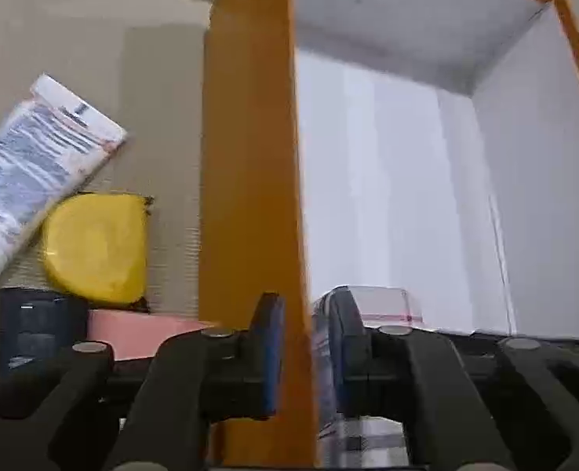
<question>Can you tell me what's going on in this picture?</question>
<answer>A black gripper hovers over the orange edge of a white-lined box with a plaid item inside, while a white tube-like item, a rounded yellow object, and dark and pink things lie to the left.</answer>
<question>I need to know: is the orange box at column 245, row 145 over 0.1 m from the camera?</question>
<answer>Yes.</answer>
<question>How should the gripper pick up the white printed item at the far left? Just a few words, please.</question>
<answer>Gently, without squeezing hard.</answer>
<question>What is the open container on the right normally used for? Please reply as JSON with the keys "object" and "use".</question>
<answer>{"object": "open box", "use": "holding or storing things"}</answer>
